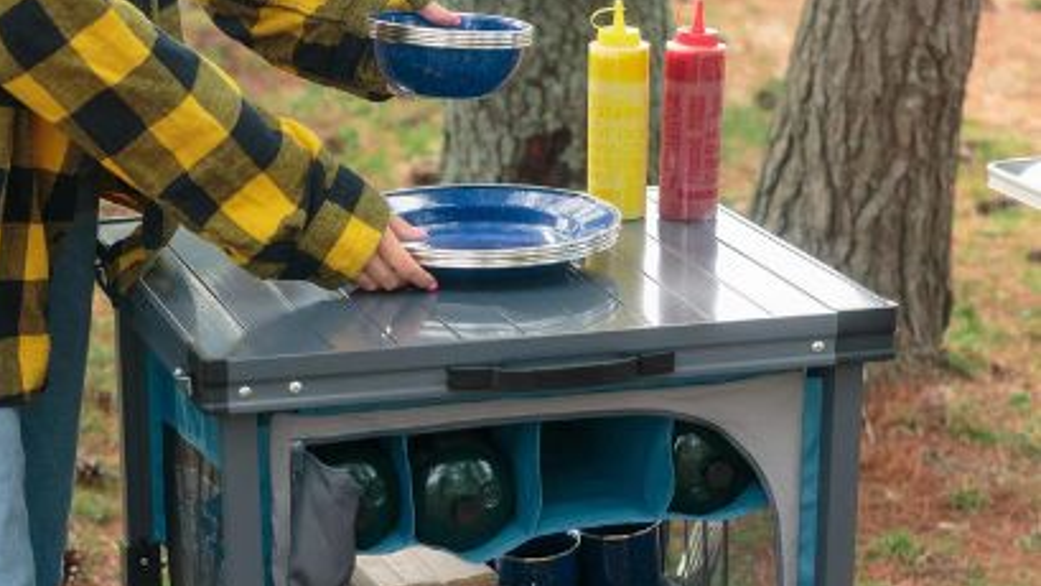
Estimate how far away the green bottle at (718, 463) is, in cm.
543.0
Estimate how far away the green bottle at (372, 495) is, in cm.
519.4
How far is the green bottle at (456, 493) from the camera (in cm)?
521.5
